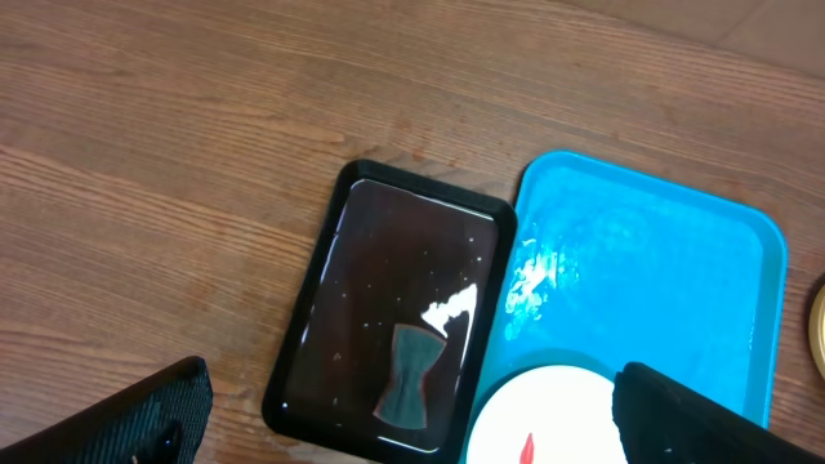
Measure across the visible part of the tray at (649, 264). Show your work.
Actual span ≈ 29.9 cm
Opposite edges: (504, 282), (780, 315)
Span in pixels = √((780 − 504)² + (315 − 282)²) = 278 px
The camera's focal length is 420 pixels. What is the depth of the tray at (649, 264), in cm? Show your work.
Distance from the camera = focal length × actual span / span in pixels = 420 × 29.9 / 278 = 45.2 cm
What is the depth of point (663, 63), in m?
0.51
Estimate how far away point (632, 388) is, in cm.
8.9
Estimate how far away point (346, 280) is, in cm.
43.3
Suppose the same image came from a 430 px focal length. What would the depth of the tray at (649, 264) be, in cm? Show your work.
Distance from the camera = focal length × actual span / span in pixels = 430 × 29.9 / 278 = 46.2 cm
